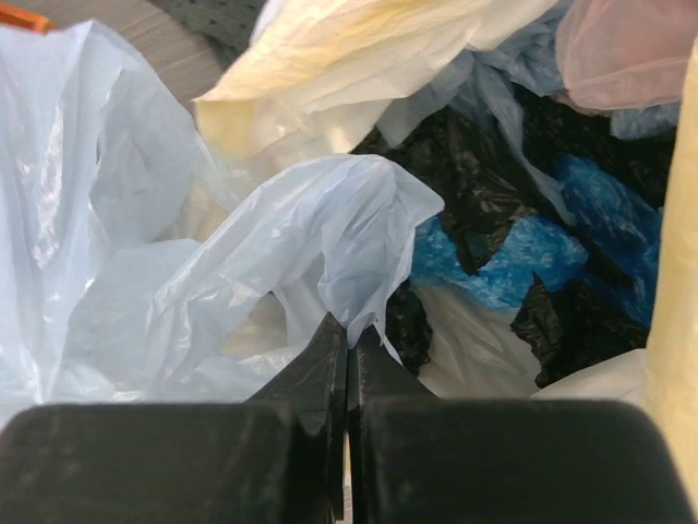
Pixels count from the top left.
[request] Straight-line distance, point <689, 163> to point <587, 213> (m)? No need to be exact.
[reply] 0.23 metres
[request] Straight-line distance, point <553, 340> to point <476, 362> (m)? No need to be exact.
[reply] 0.09 metres
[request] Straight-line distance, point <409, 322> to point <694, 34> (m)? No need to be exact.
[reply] 0.20 metres
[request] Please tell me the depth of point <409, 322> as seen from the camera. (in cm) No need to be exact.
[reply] 29 centimetres
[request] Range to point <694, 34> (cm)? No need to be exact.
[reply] 13 centimetres
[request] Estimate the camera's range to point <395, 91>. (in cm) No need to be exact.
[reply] 16 centimetres
